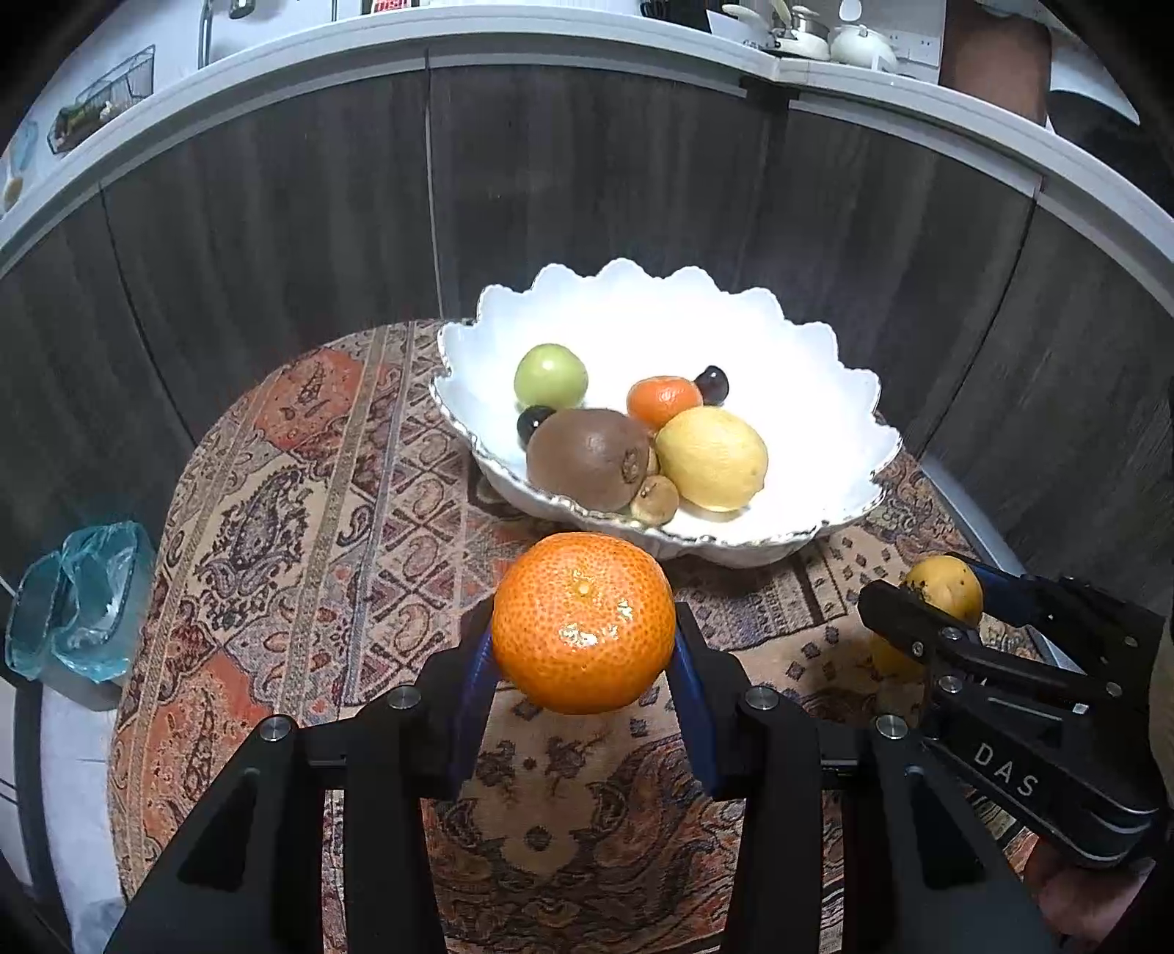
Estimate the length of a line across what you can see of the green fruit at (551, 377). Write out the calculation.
Real span ≈ 4.6 cm
Opposite edges: (514, 374), (589, 380)
Span in the image = √((589 − 514)² + (380 − 374)²) = 75 px
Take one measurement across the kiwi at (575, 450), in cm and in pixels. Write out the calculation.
Real span ≈ 6.2 cm
Opposite edges: (530, 434), (647, 477)
Span in the image = √((647 − 530)² + (477 − 434)²) = 125 px
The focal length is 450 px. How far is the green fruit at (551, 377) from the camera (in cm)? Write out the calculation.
Depth = focal length × real span / span in the image = 450 × 4.6 / 75 = 27.6 cm
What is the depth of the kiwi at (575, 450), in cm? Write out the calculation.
Depth = focal length × real span / span in the image = 450 × 6.2 / 125 = 22.3 cm
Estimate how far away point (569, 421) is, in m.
0.215
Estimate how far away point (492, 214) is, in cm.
43.4
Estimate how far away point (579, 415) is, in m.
0.218
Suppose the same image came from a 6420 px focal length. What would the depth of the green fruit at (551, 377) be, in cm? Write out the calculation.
Depth = focal length × real span / span in the image = 6420 × 4.6 / 75 = 393.8 cm
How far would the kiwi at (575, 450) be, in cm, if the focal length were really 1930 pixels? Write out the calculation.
Depth = focal length × real span / span in the image = 1930 × 6.2 / 125 = 95.7 cm
